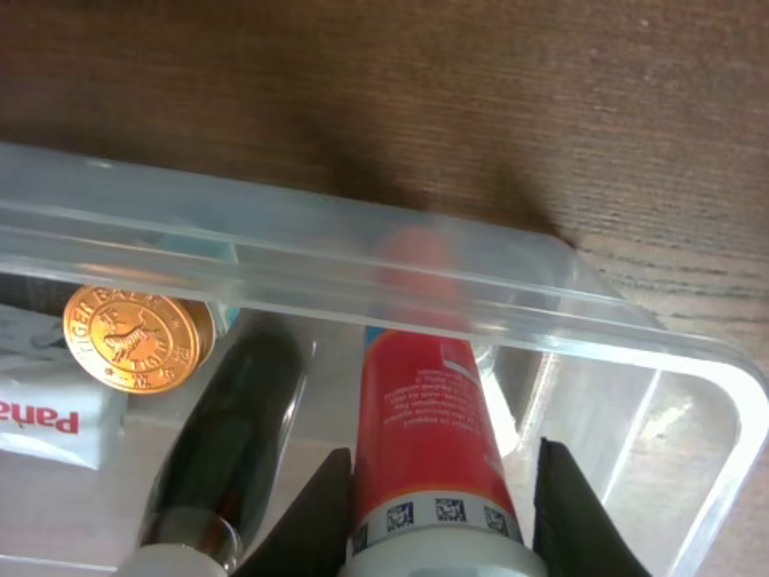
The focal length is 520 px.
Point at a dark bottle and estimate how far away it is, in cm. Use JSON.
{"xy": [215, 480], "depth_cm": 14.6}
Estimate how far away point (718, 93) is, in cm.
17.7
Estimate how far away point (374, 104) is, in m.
0.18
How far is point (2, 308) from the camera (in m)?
0.19
